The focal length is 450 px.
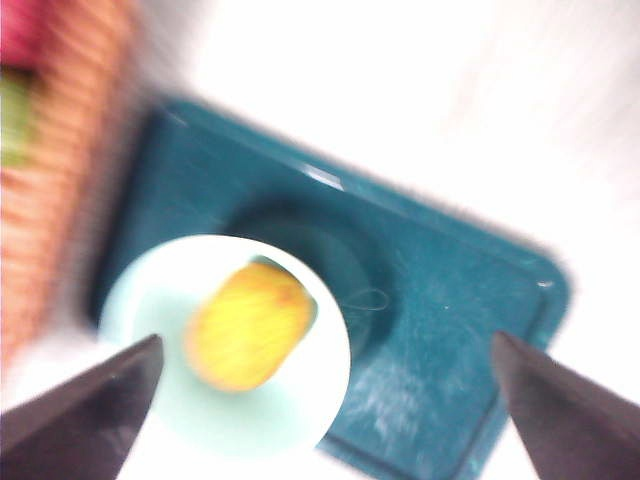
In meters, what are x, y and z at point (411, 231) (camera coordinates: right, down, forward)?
(0.046, -0.004, 0.249)

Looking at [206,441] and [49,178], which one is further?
[206,441]

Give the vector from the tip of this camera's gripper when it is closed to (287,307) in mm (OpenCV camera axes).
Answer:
(-21, 5, 103)

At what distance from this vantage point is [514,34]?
0.740 ft

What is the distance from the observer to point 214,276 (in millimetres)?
247

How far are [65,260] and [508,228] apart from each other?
27.0 centimetres

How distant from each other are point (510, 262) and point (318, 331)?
0.357 feet

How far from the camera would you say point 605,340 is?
0.244m

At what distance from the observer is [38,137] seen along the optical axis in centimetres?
21.0

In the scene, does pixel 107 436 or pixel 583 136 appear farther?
pixel 583 136

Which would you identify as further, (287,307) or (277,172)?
(277,172)

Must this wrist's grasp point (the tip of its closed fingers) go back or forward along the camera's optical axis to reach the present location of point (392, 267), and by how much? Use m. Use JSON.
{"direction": "forward", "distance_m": 0.131}

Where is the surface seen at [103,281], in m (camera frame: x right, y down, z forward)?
(-0.142, 0.027, 0.286)

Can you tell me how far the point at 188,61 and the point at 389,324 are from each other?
0.188 meters

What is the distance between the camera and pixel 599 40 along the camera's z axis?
0.721 feet

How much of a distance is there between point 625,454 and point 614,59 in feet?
0.693

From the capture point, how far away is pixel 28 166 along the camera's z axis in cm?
21.6

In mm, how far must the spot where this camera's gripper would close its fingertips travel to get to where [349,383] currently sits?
156

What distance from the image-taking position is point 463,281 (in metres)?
0.248

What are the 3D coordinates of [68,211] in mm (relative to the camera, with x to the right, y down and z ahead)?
(-153, -16, 267)

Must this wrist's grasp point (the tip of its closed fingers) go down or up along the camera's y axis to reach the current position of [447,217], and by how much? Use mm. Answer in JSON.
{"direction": "up", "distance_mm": 41}

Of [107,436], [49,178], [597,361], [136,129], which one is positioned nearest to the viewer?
[107,436]

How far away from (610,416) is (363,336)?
0.614 ft

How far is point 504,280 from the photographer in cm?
24.5

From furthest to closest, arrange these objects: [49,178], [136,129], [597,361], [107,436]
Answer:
[136,129] > [597,361] > [49,178] > [107,436]

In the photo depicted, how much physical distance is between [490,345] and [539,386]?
0.529 ft

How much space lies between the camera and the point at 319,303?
22.2 centimetres
